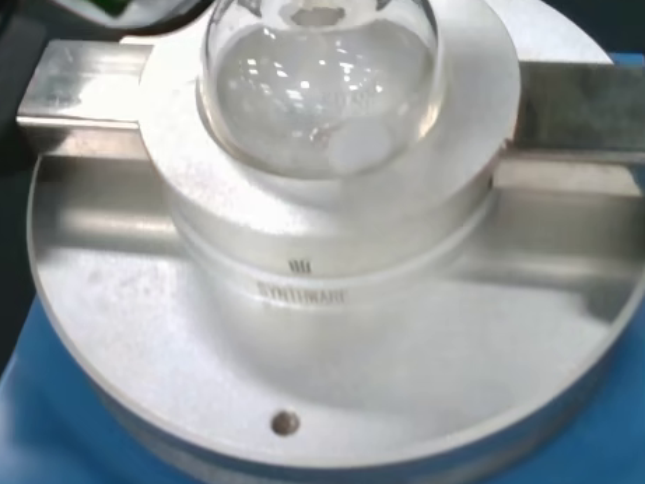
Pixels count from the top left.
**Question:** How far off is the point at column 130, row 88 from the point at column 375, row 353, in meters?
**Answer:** roughly 0.079 meters

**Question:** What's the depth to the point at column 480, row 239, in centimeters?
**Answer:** roughly 18.3 centimeters

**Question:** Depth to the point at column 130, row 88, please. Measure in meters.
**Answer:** roughly 0.188 meters

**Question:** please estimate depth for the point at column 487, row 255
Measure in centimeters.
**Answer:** roughly 18.3 centimeters

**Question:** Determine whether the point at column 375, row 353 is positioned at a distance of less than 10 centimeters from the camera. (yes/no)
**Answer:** no

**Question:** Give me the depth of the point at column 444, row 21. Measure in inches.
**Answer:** roughly 7.1 inches

